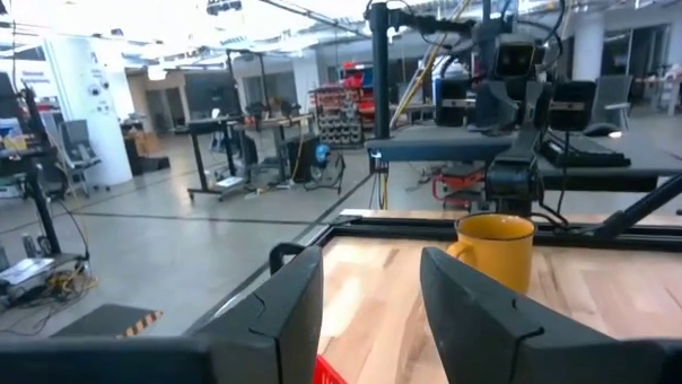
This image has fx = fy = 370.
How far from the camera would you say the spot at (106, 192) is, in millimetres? about 5003 millimetres
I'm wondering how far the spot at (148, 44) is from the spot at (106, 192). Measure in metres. about 2.105 metres
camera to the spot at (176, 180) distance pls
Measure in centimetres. about 524.3 centimetres
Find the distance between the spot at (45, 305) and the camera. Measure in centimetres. about 230.7 centimetres
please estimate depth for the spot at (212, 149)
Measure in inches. about 189.4 inches
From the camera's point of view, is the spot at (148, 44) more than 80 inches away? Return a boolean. true
